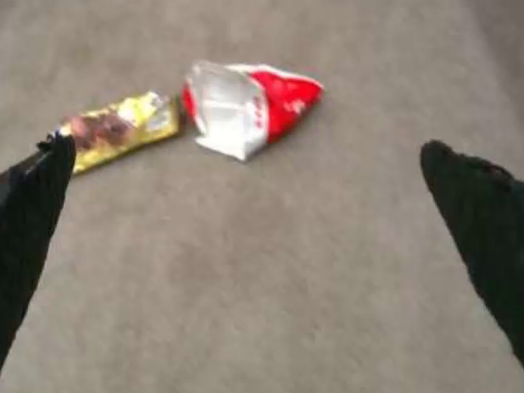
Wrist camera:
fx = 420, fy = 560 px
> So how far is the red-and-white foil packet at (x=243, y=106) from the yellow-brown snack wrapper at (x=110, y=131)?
18.9 cm
